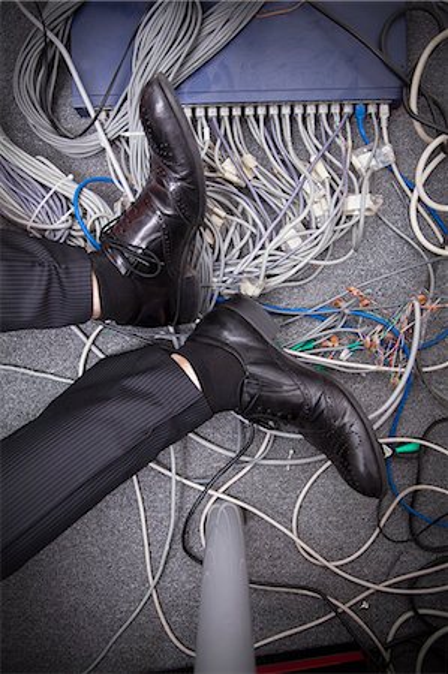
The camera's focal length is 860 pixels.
### Give me the longest visible dimension of the black leather boot located at (x=164, y=214). Give it in cm. Reply in plain English.
I'd say 28.5 cm.

### Is the black leather boot located at (x=164, y=214) small enough across to fit a 6 cm opening?
No

### I'm curious how long the boot sole located at (x=270, y=334) is. Give it in cm. Reply in plain English.
About 29.5 cm, I think.

### What's the depth of the boot sole located at (x=270, y=334) in this frame? Give it in cm. Reply in plain English.
Depth: 104.2 cm.

### Please report the distance between the lens and the black leather boot located at (x=164, y=214). Give it in cm. Reply in plain English.
Around 99.6 cm.

